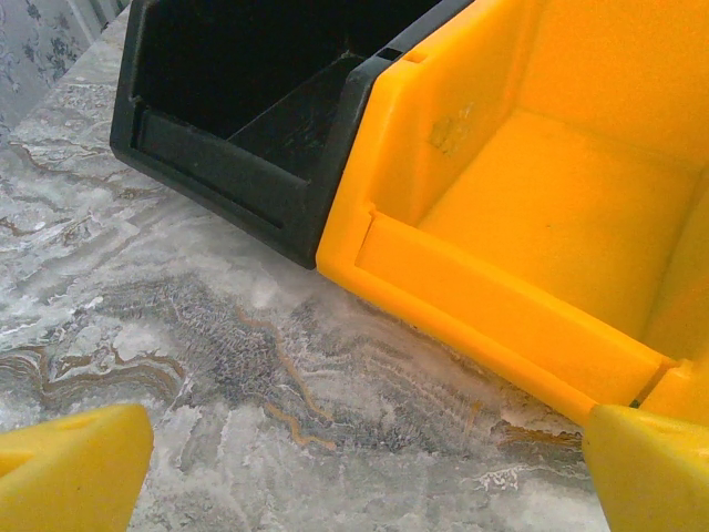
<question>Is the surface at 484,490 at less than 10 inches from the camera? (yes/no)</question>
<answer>Yes.</answer>
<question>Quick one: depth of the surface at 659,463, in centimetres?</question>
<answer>Roughly 7.0 centimetres.</answer>
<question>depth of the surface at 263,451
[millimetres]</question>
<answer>Roughly 145 millimetres.</answer>
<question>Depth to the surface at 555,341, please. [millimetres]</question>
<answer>Roughly 121 millimetres.</answer>
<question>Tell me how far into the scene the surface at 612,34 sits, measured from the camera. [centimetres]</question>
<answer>Roughly 19.8 centimetres.</answer>
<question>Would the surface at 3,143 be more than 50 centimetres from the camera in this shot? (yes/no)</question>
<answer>No.</answer>
